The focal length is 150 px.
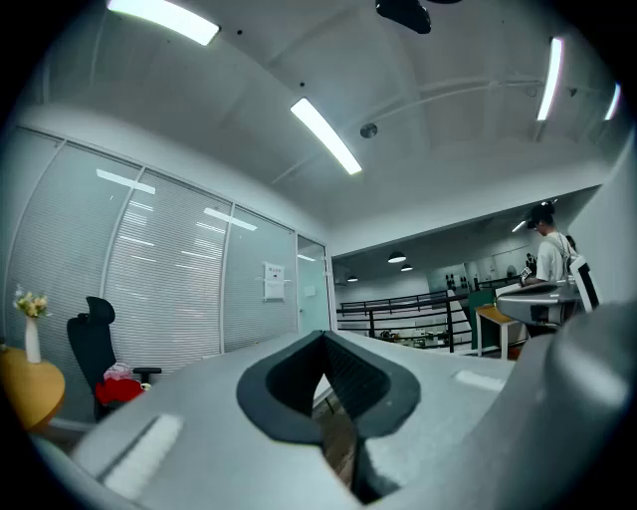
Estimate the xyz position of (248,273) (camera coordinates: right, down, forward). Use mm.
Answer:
(-825, 182, 1625)

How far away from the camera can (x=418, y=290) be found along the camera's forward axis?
569.5 centimetres

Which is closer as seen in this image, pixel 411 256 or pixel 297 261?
pixel 297 261

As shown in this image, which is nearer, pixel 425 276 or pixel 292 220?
pixel 292 220

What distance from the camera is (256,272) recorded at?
171.6 centimetres

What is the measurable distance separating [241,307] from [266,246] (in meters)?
0.82

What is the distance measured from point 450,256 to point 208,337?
7470 mm

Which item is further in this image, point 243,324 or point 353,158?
point 353,158

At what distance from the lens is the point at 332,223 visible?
335.6 cm

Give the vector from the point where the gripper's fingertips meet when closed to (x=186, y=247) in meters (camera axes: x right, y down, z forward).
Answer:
(-1.252, -0.147, 1.019)

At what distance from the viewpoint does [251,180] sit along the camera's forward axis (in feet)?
6.15

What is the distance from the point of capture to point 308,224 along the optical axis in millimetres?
2750

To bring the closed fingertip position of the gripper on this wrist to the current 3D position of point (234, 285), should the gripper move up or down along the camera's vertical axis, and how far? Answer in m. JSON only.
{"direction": "down", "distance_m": 0.243}

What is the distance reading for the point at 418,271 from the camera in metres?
5.77

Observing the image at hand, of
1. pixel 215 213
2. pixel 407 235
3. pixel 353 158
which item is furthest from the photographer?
pixel 407 235

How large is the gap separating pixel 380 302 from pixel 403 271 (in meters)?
1.76

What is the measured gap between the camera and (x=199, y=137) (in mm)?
1267

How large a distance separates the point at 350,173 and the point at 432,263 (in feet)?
18.75

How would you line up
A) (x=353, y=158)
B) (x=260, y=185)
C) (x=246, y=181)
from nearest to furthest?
(x=353, y=158), (x=246, y=181), (x=260, y=185)

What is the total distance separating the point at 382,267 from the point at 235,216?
21.453 ft

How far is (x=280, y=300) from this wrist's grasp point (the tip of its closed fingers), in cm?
193.7

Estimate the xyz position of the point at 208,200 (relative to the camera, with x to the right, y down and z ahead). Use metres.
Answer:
(-1.222, -0.624, 1.368)

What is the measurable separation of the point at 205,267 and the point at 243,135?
1.95 metres

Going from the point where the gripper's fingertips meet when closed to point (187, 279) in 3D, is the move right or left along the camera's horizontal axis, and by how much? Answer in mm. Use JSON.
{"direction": "left", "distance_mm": 1201}

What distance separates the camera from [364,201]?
297.6cm

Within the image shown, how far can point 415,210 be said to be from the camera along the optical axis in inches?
92.04

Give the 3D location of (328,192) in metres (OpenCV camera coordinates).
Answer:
(0.194, -1.459, 3.219)
